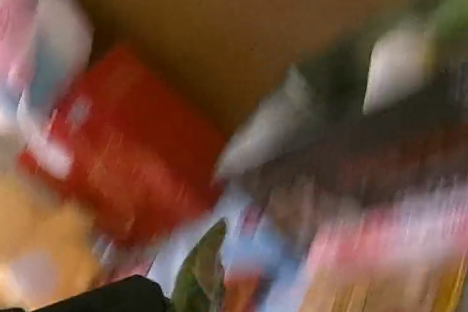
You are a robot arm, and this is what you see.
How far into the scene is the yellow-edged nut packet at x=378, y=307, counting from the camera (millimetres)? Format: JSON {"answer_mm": 191}
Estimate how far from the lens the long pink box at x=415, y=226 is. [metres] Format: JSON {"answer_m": 0.196}
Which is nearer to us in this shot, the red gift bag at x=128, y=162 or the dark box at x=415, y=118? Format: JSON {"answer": "dark box"}
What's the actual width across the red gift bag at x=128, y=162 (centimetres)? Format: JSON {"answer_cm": 18.6}
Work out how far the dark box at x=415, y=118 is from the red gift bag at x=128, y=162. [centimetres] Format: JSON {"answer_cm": 35.4}
